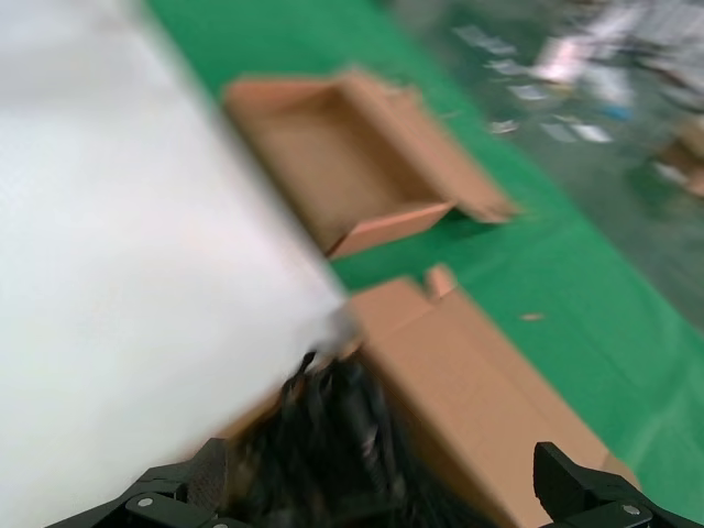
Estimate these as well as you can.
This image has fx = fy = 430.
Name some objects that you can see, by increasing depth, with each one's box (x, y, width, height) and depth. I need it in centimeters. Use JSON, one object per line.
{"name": "open cardboard box", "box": [221, 267, 416, 261], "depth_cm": 39.6}
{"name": "open cardboard box", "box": [224, 70, 292, 186], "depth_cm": 59.8}

